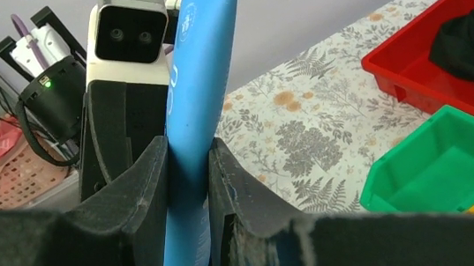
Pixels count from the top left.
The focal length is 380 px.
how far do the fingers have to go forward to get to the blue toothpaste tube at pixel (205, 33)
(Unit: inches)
0.2 inches
